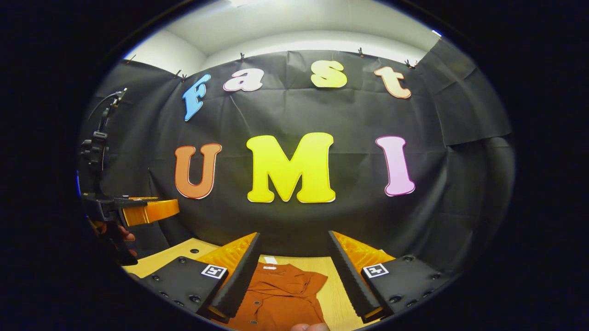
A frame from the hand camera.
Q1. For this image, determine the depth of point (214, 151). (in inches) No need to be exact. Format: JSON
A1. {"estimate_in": 26}

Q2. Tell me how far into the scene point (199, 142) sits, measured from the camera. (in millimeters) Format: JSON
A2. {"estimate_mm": 662}

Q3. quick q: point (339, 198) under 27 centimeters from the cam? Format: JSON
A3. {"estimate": false}

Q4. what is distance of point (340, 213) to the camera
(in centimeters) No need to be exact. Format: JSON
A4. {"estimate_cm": 61}

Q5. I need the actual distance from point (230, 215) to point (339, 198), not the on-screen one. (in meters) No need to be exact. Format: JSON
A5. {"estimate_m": 0.52}

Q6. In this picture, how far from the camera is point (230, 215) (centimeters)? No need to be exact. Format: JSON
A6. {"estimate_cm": 64}

